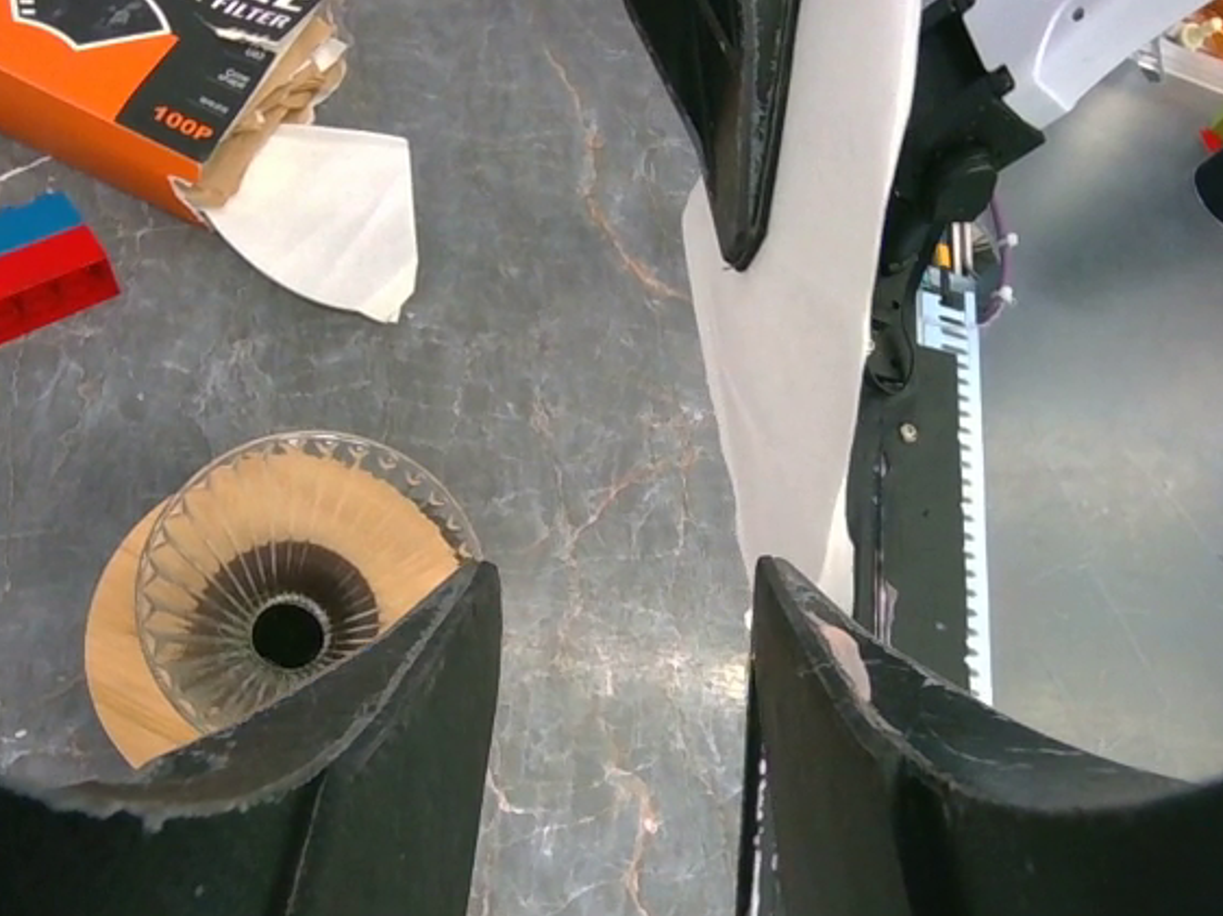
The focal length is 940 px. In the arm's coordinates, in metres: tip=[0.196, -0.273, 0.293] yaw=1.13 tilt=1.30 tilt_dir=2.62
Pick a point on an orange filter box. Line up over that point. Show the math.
Orange filter box: pixel (122, 48)
Spot straight below the gripper: (461, 767)
Gap right in the image: about -0.175 m
Gap up in the image: about 0.296 m
Image right, in the arm's axes = (cos(yaw), sin(yaw)) = (cos(1.13), sin(1.13)) = (0.427, 0.904)
Image up, in the arm's axes = (-sin(yaw), cos(yaw)) = (-0.904, 0.427)
Move = gap right * image right + gap up * image up = -0.175 * (0.427, 0.904) + 0.296 * (-0.904, 0.427) = (-0.342, -0.032) m
Target = tip + move = (0.196, -0.273) + (-0.342, -0.032) = (-0.146, -0.305) m
Length of the move = sqrt((-0.342)^2 + (-0.032)^2) = 0.343 m
Already lined up (within 0.02 m)? 0.343 >= 0.02, so no
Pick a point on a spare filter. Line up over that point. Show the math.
Spare filter: pixel (329, 212)
Spot straight below the gripper: (461, 767)
Gap right in the image: about -0.083 m
Gap up in the image: about 0.260 m
Image right, in the arm's axes = (cos(yaw), sin(yaw)) = (cos(1.13), sin(1.13)) = (0.427, 0.904)
Image up, in the arm's axes = (-sin(yaw), cos(yaw)) = (-0.904, 0.427)
Move = gap right * image right + gap up * image up = -0.083 * (0.427, 0.904) + 0.260 * (-0.904, 0.427) = (-0.270, 0.036) m
Target = tip + move = (0.196, -0.273) + (-0.270, 0.036) = (-0.074, -0.237) m
Length of the move = sqrt((-0.270)^2 + 0.036^2) = 0.272 m
Already lined up (within 0.02 m)? 0.272 >= 0.02, so no
